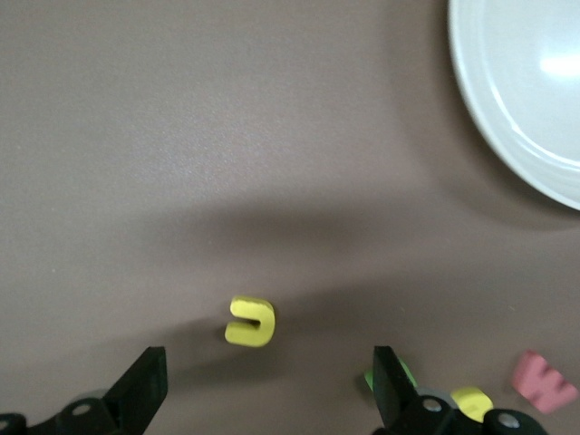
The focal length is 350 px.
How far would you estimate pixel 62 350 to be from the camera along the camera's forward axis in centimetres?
18.0

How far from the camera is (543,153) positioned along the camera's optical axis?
184 millimetres

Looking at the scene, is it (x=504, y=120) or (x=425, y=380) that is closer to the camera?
(x=504, y=120)

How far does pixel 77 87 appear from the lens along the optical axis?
0.550ft

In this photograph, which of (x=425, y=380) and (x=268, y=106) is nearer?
(x=268, y=106)

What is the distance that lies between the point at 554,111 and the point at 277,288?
0.174 m

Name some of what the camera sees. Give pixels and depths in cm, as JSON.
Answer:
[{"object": "cream plate", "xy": [507, 100], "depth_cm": 18.1}]

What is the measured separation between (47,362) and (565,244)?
29.0 centimetres

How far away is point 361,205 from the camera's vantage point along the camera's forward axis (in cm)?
18.6

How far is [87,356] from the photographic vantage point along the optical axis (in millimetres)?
181

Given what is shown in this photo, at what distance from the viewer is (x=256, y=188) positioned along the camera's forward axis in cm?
18.0

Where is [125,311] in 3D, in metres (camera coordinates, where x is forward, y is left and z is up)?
(0.181, 0.087, -0.046)

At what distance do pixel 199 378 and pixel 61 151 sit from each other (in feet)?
0.444

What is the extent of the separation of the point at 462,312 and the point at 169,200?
17.1 cm

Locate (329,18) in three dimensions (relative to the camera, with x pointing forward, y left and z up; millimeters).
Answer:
(175, -18, 102)

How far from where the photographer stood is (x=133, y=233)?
0.177 meters

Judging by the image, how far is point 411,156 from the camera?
0.186 m
